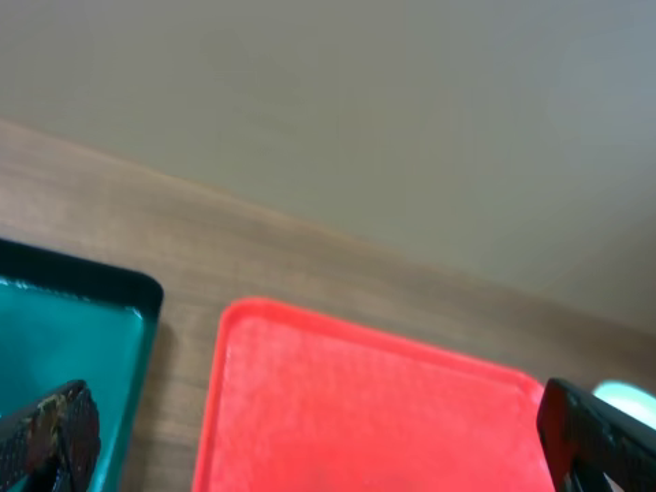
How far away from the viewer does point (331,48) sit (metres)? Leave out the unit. 0.524
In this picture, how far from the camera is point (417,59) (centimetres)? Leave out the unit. 53.9
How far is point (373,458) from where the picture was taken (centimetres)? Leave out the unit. 36.5
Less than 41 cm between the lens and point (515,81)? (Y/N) N.
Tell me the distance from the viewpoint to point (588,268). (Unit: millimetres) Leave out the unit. 763
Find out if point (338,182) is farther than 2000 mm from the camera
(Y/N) N.
